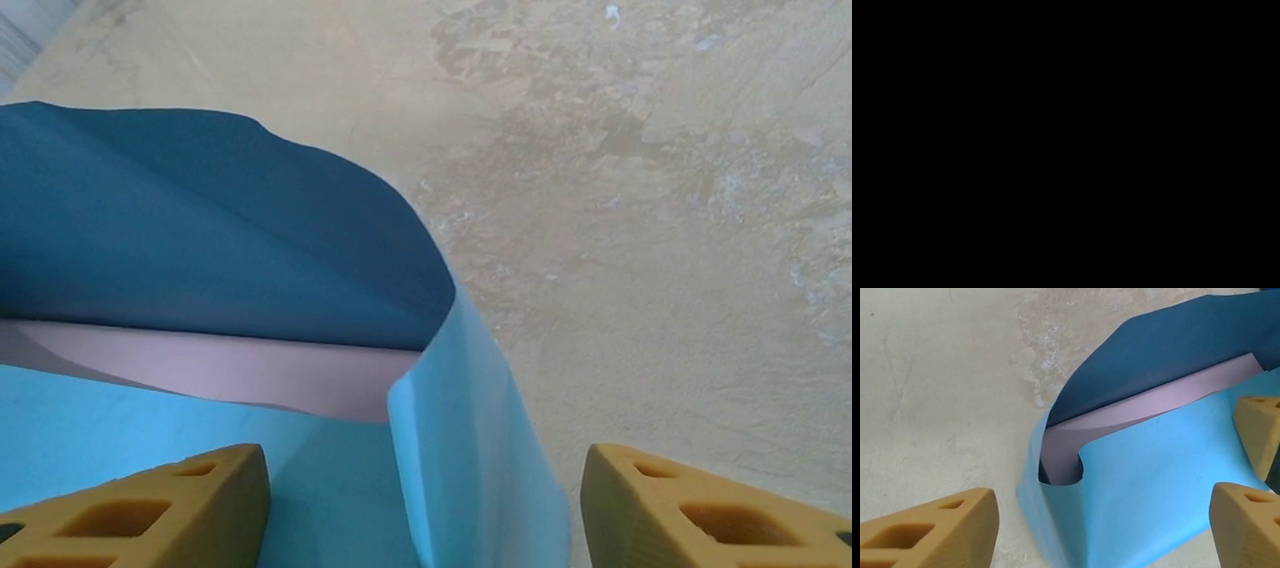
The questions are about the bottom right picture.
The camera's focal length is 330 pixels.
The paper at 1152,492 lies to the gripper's right.
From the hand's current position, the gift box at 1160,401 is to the right.
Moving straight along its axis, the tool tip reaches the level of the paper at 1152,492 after 3.8 cm.
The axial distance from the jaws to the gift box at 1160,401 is 7.3 cm.
